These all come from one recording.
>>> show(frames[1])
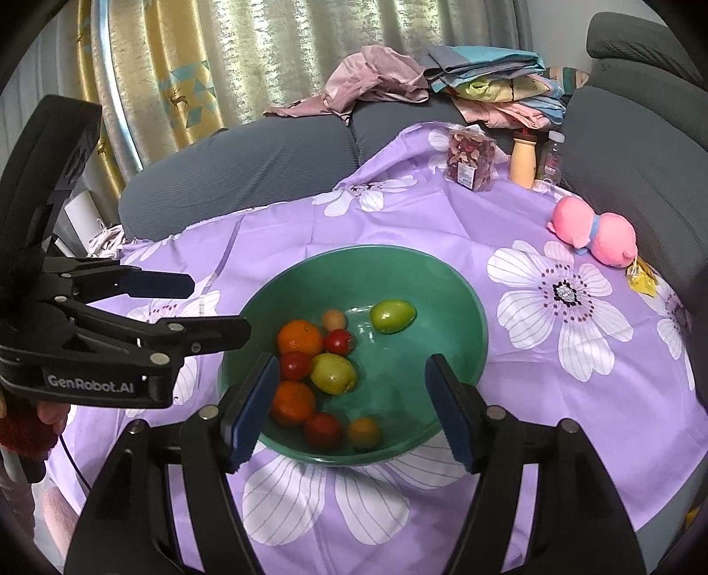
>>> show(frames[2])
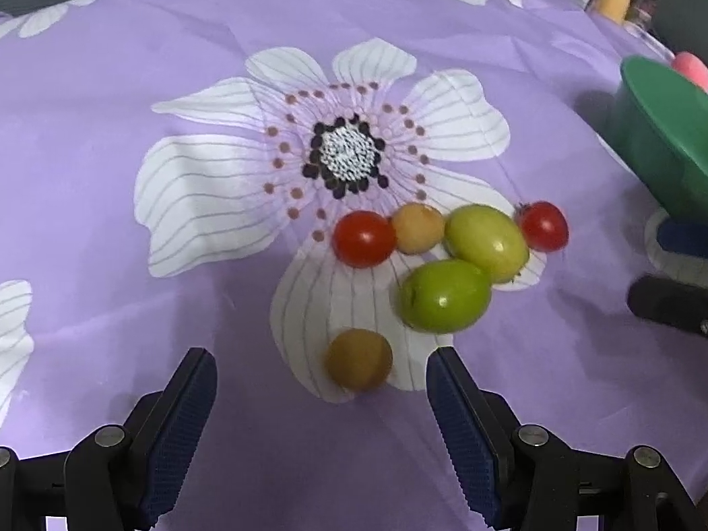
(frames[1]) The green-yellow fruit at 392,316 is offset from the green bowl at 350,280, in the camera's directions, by 41 millimeters right, 35 millimeters down and 21 millimeters back.
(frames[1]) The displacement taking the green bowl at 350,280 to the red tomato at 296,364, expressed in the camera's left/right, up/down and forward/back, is 43 millimeters left, 71 millimeters down and 68 millimeters back.
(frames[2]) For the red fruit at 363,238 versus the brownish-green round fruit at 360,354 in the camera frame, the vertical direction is up.
